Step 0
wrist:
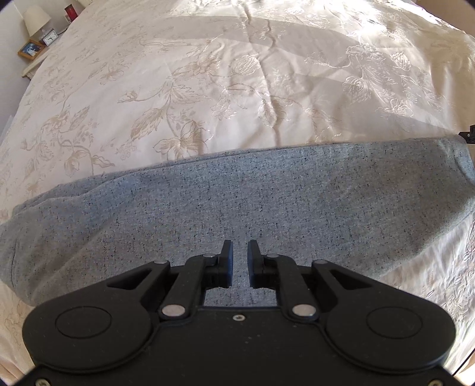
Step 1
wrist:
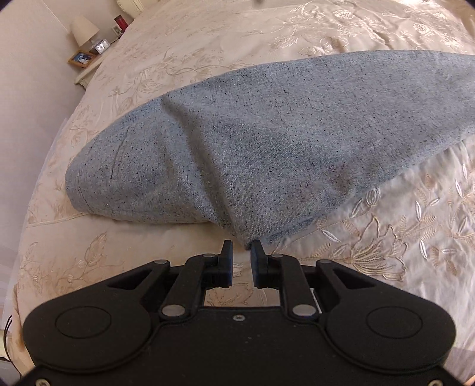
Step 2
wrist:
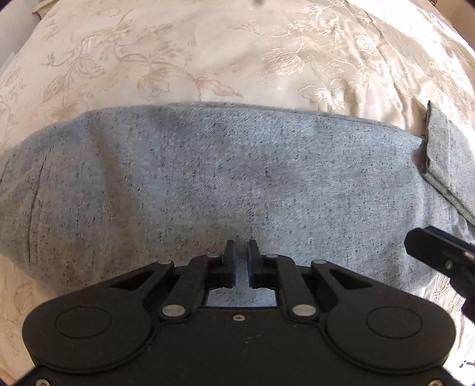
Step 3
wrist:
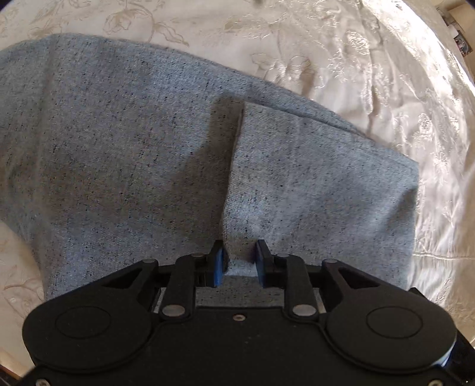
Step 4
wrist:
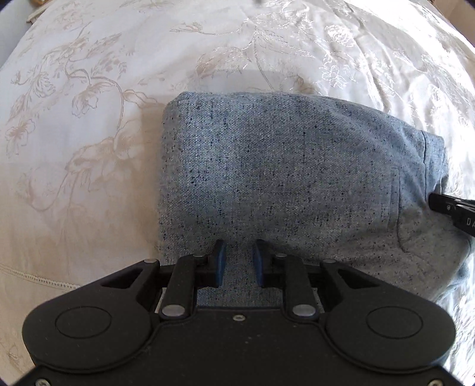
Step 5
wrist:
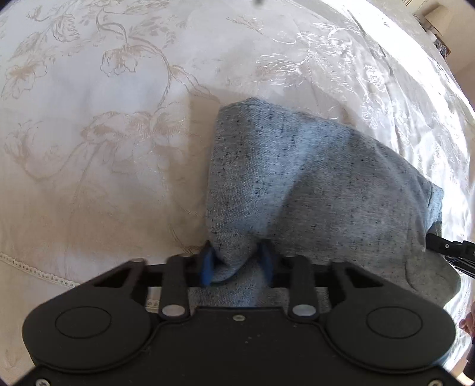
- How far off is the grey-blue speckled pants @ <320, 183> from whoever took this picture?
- 13.5 centimeters
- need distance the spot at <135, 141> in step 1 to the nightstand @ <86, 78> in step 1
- 161.1 centimeters
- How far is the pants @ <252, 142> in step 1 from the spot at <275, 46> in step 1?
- 23.0 centimeters
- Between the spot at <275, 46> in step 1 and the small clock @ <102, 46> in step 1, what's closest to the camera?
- the spot at <275, 46> in step 1
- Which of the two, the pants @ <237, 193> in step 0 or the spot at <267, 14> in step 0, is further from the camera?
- the spot at <267, 14> in step 0
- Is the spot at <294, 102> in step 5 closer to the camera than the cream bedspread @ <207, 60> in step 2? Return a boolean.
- true
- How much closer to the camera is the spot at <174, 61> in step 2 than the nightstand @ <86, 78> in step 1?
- 96.5 centimeters
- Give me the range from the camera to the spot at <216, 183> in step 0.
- 25.4 centimeters
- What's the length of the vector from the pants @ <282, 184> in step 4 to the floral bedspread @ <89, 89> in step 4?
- 23.3 centimeters
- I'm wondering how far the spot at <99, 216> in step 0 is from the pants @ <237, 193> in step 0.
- 18.6 centimeters
